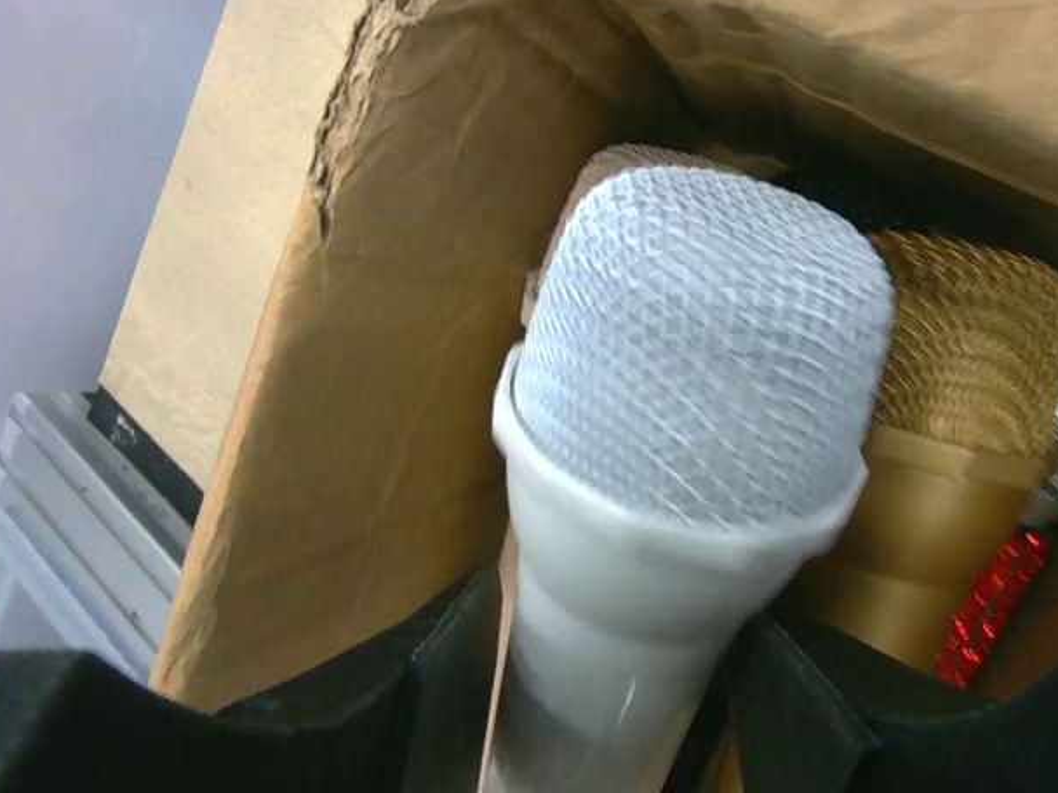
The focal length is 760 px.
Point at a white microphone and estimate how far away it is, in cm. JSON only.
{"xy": [696, 359], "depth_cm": 8.2}
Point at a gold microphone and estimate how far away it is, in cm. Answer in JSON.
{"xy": [963, 432], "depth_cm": 11.0}
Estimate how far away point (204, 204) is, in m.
0.337
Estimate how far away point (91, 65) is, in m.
0.330
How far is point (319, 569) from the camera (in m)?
0.125
